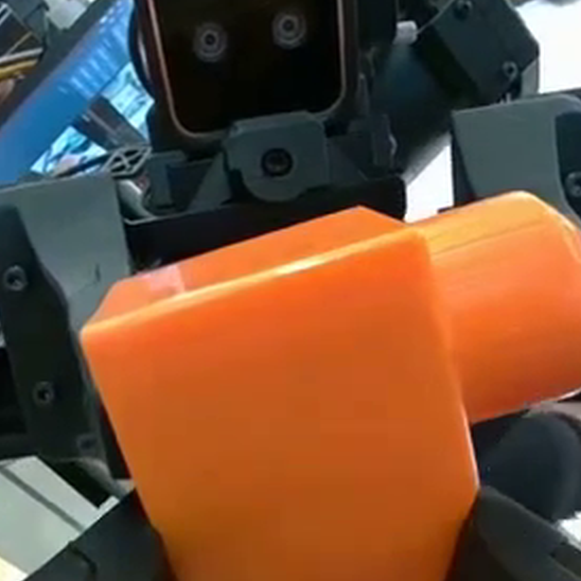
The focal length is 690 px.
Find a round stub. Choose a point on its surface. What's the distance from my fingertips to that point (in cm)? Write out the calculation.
Where the fingertips would meet: at (288, 485), depth ≈ 11.0 cm
Round stub: at (526, 295), depth ≈ 8.5 cm
Ahead = object depth - fingertip depth = 8.5 - 11.0 = -2.5 cm
Right of the fingertips ≈ 2.7 cm
Down from the fingertips ≈ -2.8 cm
Total distance = √(ahead² + right² + down²) = √((-2.5)² + 2.7² + (-2.8)²) = 4.6 cm
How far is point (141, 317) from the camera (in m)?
0.07
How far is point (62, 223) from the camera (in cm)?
13.2
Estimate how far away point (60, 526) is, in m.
2.73
